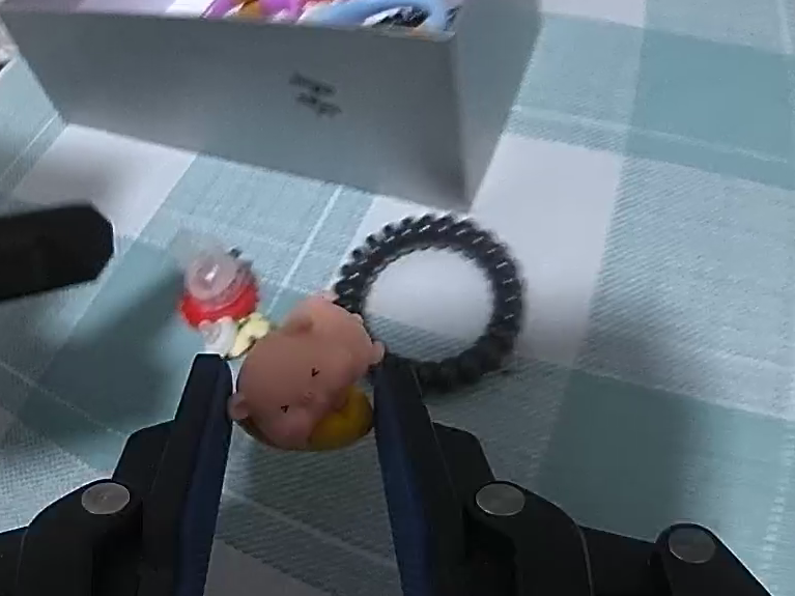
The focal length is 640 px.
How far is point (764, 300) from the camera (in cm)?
13.7
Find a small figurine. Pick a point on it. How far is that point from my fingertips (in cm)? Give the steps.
Where the fingertips would meet: at (310, 386), depth ≈ 12.9 cm
Small figurine: at (297, 395), depth ≈ 11.1 cm
Forward = object depth − fingertip depth = 11.1 − 12.9 = -1.8 cm
Right of the fingertips ≈ -0.2 cm
Down from the fingertips ≈ -0.3 cm
Total distance = √(forward² + right² + down²) = √((-1.8)² + (-0.2)² + (-0.3)²) = 1.8 cm
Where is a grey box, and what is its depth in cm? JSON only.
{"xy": [378, 110], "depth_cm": 16.5}
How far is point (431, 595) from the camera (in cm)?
6.5
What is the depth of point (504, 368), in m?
0.149
